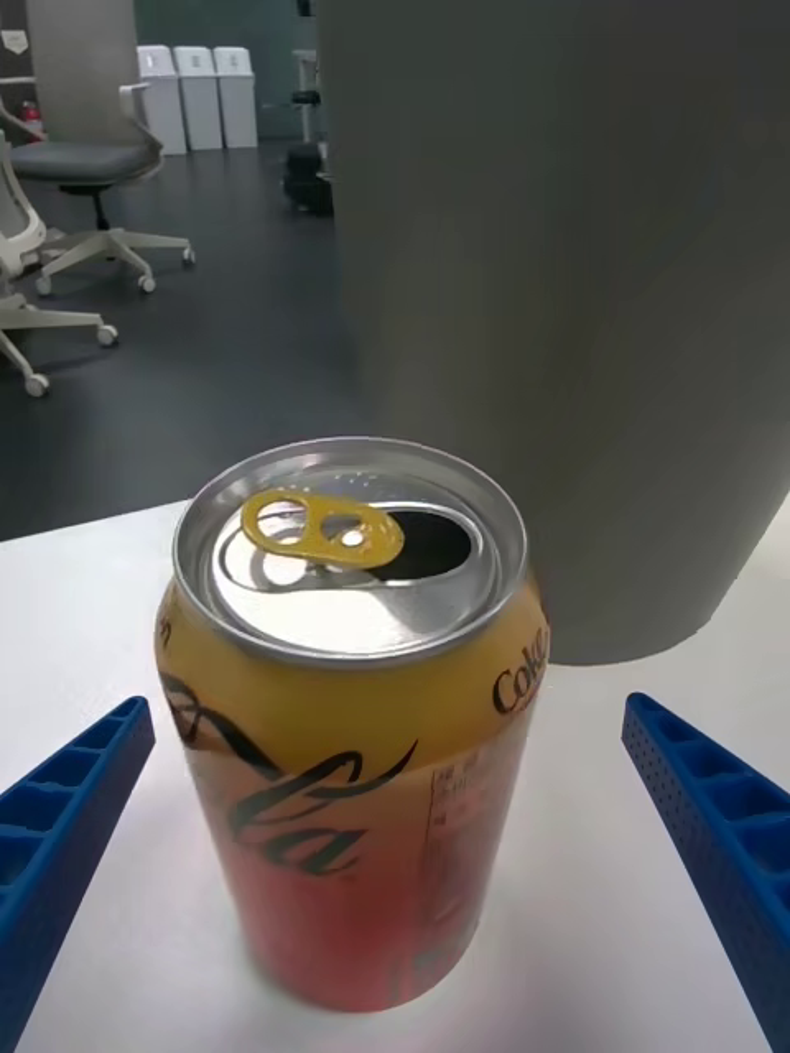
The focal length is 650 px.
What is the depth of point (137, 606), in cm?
26.5
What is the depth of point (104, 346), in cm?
216.6
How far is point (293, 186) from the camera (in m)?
3.643
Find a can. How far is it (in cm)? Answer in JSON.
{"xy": [353, 724], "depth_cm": 8.5}
